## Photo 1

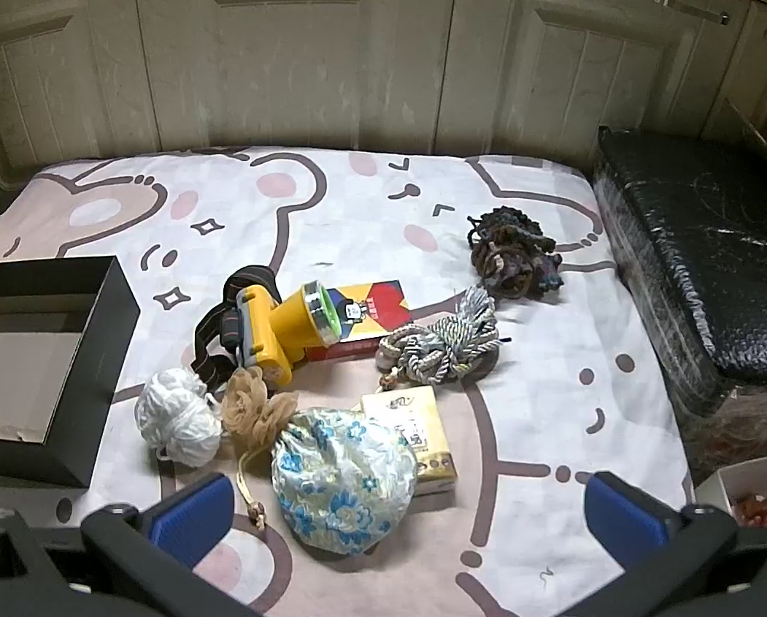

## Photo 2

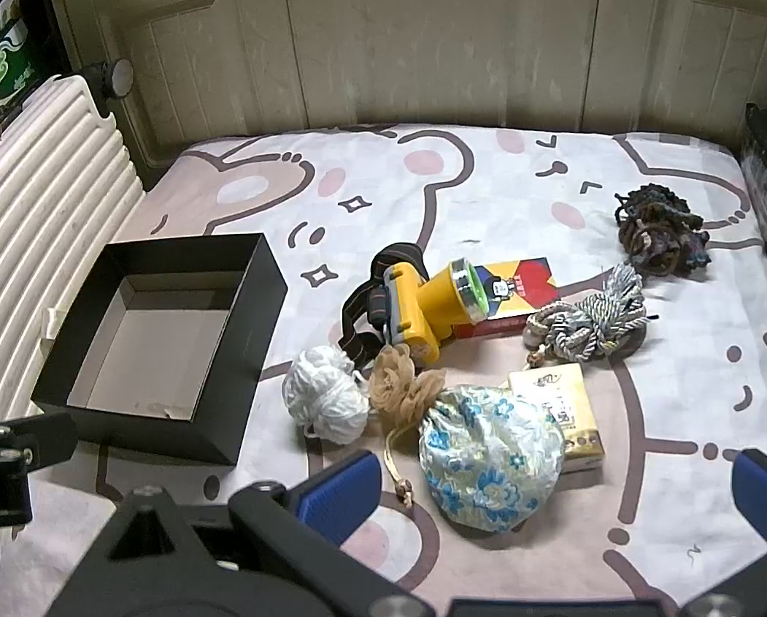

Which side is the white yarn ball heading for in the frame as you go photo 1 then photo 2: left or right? right
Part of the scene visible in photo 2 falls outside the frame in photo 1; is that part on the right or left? left
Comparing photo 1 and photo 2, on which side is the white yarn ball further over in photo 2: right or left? right
